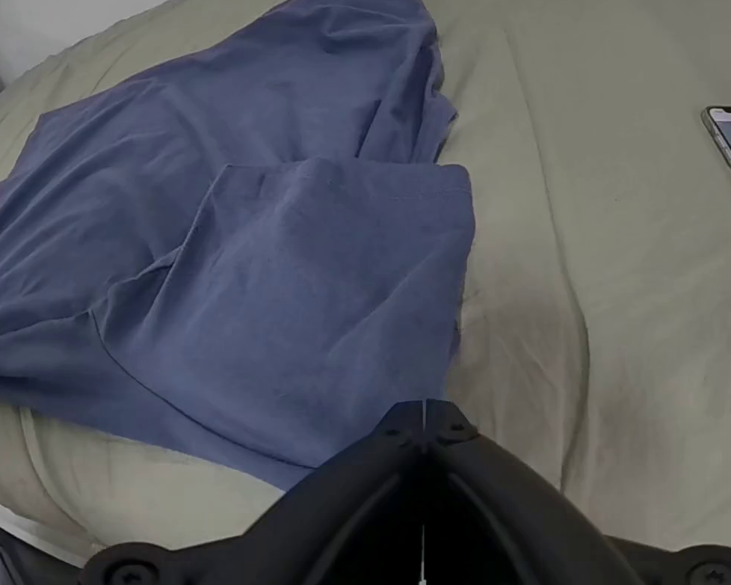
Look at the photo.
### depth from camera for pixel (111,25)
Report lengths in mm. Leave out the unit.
1014

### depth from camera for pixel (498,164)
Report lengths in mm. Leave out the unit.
246

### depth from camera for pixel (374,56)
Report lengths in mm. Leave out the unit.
326

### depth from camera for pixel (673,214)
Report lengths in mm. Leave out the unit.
193

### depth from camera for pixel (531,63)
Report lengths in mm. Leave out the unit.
292

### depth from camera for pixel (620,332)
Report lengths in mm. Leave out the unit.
173

